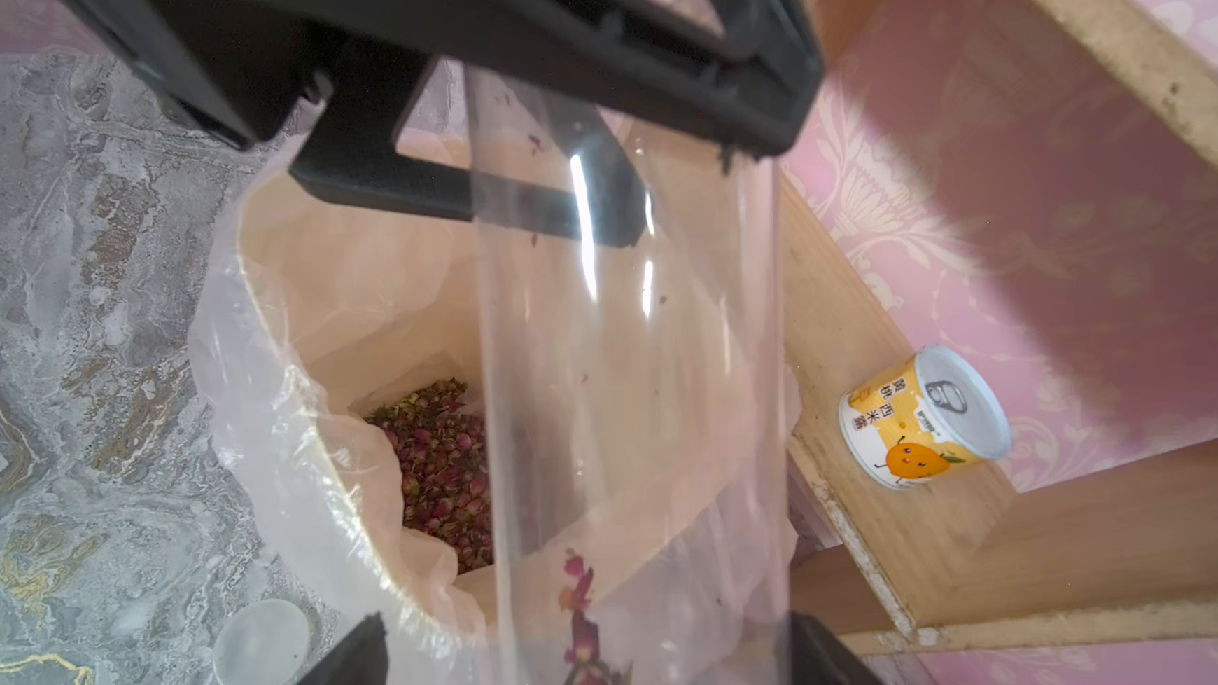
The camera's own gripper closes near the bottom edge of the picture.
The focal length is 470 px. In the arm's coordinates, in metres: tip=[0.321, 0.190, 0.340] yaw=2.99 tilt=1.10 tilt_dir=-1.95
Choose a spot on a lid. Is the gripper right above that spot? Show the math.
Lid: pixel (955, 389)
Where the gripper would land: (502, 667)
Offset right in the image: about 0.276 m
Offset up in the image: about 0.151 m
Image right, in the arm's axes = (cos(yaw), sin(yaw)) = (cos(2.99), sin(2.99)) = (-0.989, 0.151)
Image up, in the arm's axes = (-sin(yaw), cos(yaw)) = (-0.151, -0.989)
Move = offset right * image right + offset up * image up = 0.276 * (-0.989, 0.151) + 0.151 * (-0.151, -0.989) = (-0.296, -0.108) m
New position = tip + move = (0.321, 0.190) + (-0.296, -0.108) = (0.025, 0.082) m
Distance to move = sqrt((-0.296)^2 + (-0.108)^2) = 0.315 m
Lined up (within 0.02 m)? 0.315 >= 0.02, so no
